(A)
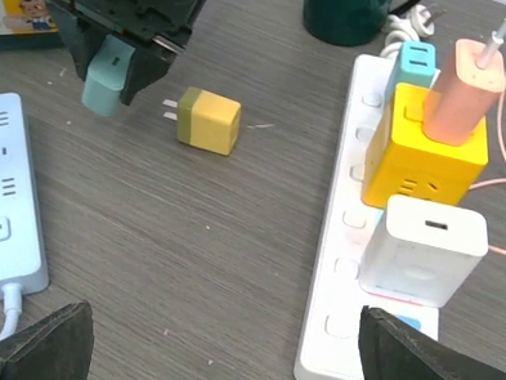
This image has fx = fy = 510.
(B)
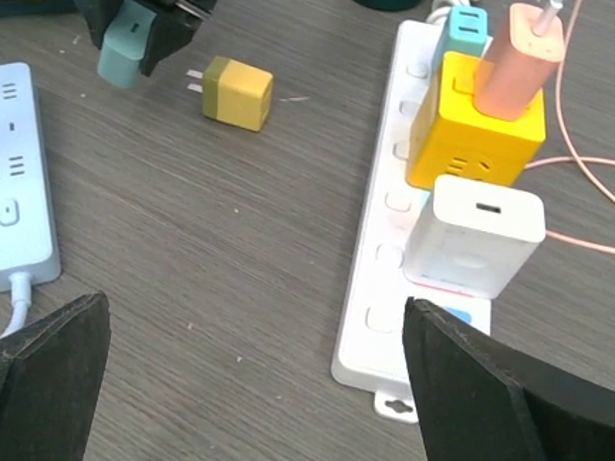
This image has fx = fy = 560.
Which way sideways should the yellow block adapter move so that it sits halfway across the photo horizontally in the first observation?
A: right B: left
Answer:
B
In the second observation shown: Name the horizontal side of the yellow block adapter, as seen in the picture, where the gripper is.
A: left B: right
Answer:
A
